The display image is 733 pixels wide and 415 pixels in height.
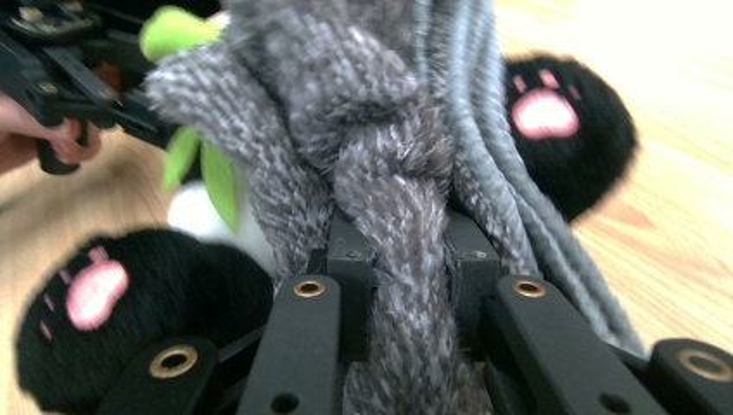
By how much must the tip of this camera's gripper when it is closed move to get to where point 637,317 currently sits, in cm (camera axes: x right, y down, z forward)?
(11.0, 4.2, 5.1)

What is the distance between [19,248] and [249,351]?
0.321m

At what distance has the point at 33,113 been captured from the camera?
0.179 meters

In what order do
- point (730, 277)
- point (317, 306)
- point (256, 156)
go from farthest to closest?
point (730, 277) > point (256, 156) > point (317, 306)

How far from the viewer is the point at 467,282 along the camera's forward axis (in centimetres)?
7.5

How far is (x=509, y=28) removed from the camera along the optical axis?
301 millimetres

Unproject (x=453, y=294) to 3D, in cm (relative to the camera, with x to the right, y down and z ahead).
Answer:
(1.8, 1.8, 7.7)

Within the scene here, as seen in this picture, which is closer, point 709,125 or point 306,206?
point 306,206

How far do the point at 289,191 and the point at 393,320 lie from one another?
39mm

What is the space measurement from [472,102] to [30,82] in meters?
0.198

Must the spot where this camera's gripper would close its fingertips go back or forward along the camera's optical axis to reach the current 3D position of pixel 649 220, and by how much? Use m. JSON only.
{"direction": "forward", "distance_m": 0.074}

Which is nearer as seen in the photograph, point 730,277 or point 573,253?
point 573,253

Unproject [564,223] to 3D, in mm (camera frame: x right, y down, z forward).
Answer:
(45, 4, 86)

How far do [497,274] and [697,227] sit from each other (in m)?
0.169

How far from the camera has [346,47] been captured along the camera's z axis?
0.083 m

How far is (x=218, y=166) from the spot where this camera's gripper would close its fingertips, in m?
0.059

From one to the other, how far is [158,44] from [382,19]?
91mm

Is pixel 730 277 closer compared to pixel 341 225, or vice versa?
pixel 341 225

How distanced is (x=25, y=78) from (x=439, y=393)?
0.219 metres

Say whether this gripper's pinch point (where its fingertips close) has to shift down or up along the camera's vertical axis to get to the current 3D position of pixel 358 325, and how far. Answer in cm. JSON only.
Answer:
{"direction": "down", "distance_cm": 1.8}

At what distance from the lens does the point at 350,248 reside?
79 mm

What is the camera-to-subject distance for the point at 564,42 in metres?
0.277

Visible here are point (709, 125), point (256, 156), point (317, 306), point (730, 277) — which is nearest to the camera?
point (317, 306)

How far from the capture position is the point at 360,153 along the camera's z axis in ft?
0.276

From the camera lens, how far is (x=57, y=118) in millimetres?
179

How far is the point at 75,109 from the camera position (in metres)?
0.180

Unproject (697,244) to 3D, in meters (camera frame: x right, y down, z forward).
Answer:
(0.156, 0.018, 0.175)
